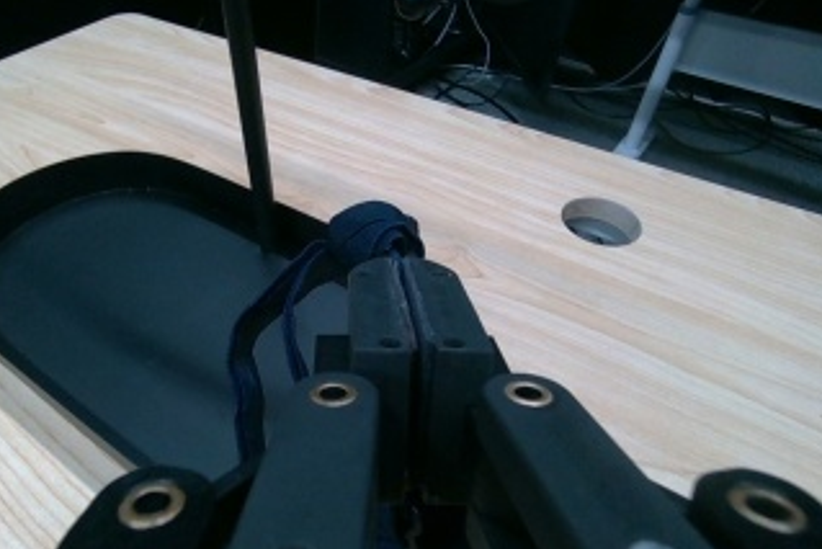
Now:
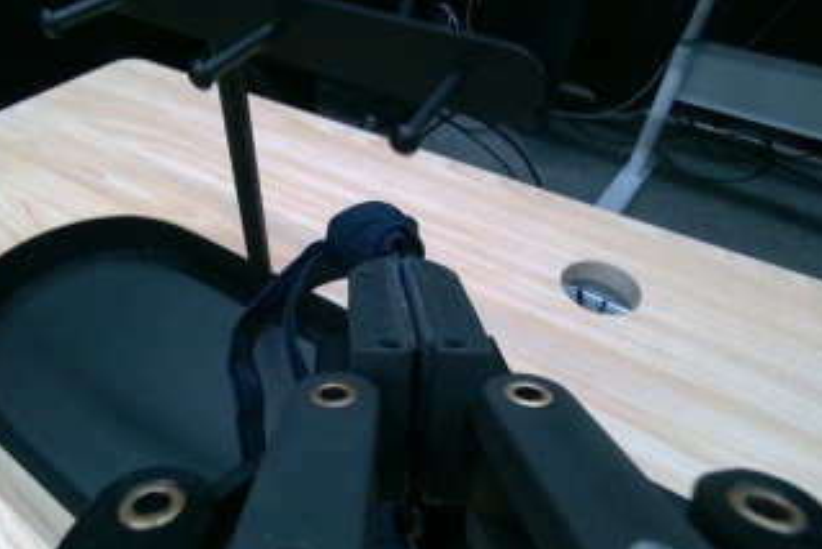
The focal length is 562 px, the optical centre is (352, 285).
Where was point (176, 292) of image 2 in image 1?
[177, 227]
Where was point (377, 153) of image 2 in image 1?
[377, 99]
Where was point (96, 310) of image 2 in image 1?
[98, 244]
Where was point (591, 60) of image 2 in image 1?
[590, 33]
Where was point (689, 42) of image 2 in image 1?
[689, 10]
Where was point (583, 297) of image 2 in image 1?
[584, 230]
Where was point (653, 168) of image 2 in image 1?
[651, 141]
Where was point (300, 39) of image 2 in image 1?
out of view
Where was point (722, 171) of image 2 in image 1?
[720, 143]
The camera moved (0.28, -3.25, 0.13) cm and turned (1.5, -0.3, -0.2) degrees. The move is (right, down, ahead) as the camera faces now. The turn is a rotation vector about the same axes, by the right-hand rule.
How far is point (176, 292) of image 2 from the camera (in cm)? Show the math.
Same point in image 1: (177, 227)
Lens distortion: small
Without the rotation = (177, 227) rotated by (-1.5, 0.3, 0.2) degrees = (181, 241)
Shift in y = 241 − 292 = -51 px
Pixels from centre = 241 − 285 = -44 px
Depth = (focal length × move down − pixels from centre × move ahead) ÷ shift = (562 × (-3.25) − (-44) × 0.13) ÷ (-51) = (-1826.5 − (-5.72)) ÷ (-51) = -1820.78 ÷ (-51) = 35.7 cm
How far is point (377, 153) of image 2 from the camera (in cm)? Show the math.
Same point in image 1: (377, 99)
Lens distortion: small
Without the rotation = (377, 99) rotated by (-1.5, 0.3, 0.2) degrees = (380, 115)
Shift in y = 115 − 153 = -38 px
Pixels from centre = 115 − 285 = -170 px
Depth = (focal length × move down − pixels from centre × move ahead) ÷ shift = (562 × (-3.25) − (-170) × 0.13) ÷ (-38) = (-1826.5 − (-22.1)) ÷ (-38) = -1804.4 ÷ (-38) = 47.5 cm
